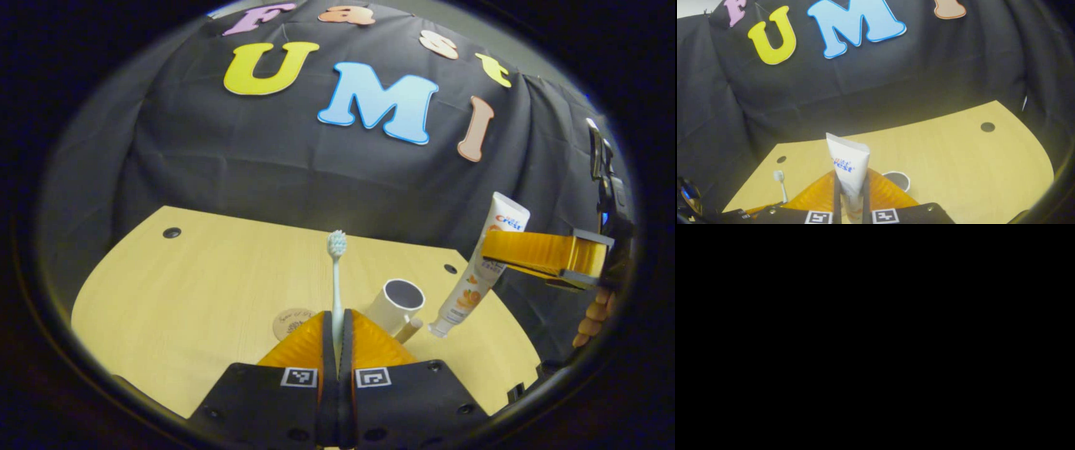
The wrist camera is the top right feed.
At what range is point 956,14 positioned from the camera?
44.3cm

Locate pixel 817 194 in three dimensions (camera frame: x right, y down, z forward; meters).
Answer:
(-0.039, 0.068, 0.090)

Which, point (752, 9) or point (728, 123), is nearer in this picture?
point (752, 9)

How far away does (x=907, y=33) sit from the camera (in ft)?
1.705

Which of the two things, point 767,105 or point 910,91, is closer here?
point 910,91

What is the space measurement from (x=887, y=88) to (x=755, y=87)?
2.448 ft

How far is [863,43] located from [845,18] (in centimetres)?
15.0

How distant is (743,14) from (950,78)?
1214 mm

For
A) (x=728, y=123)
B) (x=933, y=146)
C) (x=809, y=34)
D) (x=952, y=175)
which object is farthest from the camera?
(x=728, y=123)

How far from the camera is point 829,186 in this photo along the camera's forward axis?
105 mm

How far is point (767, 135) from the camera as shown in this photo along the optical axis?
84.2 centimetres

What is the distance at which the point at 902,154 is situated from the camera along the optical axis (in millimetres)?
482

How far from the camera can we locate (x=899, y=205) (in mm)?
80

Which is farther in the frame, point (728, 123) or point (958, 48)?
point (728, 123)

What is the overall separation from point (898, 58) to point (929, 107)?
0.268 meters

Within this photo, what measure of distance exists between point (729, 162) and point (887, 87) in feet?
3.401

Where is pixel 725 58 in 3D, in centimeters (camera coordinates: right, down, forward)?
(-102.9, -41.9, 61.6)

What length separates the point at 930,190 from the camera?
0.330 metres

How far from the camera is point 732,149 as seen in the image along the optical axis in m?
0.619

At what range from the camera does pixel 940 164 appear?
395mm

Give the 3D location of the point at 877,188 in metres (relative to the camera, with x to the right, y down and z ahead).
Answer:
(0.003, 0.066, 0.104)

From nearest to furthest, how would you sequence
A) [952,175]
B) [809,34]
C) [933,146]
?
1. [952,175]
2. [933,146]
3. [809,34]

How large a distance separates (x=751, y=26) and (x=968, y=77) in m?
1.171
